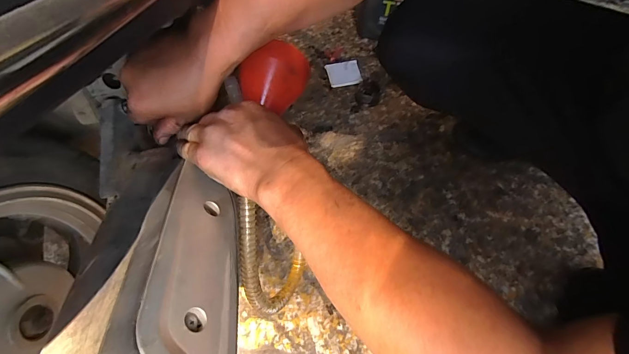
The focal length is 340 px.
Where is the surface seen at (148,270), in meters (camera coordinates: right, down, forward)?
(-0.115, 0.065, 0.232)

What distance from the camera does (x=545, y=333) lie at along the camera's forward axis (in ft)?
0.582

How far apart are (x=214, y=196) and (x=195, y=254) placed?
2.66 inches

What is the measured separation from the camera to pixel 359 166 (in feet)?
2.210

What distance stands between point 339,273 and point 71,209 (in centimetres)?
35.6

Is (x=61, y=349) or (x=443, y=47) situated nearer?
(x=61, y=349)

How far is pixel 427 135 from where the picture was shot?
71.2 cm

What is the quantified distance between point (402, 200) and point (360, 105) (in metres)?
0.240

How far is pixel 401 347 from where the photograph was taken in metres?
0.187

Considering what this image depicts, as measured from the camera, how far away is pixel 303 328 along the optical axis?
0.517 metres

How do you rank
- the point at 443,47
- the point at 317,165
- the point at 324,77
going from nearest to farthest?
the point at 317,165 < the point at 443,47 < the point at 324,77

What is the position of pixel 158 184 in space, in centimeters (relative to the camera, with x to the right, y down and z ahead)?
(-15.0, 0.7, 32.2)

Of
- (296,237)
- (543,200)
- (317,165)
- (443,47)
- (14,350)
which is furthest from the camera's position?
(543,200)

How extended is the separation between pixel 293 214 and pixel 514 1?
38.9 centimetres

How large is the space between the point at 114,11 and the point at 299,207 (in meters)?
0.157

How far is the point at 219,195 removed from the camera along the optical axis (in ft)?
1.047

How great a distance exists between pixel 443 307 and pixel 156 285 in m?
0.183

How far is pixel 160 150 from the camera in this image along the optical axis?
359 mm

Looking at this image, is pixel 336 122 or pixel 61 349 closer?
pixel 61 349

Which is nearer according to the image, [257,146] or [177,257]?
[177,257]

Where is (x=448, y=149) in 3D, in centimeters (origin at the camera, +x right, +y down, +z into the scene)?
(27.7, -5.8, 69.1)

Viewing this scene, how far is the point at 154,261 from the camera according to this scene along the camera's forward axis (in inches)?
9.34

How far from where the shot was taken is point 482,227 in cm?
60.6
